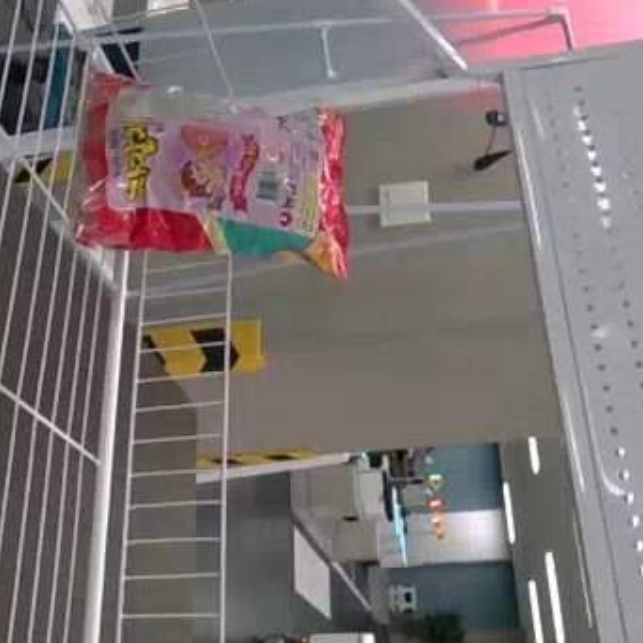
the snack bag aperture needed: 12.0 cm
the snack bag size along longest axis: 20.5 cm
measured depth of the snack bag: 57.2 cm
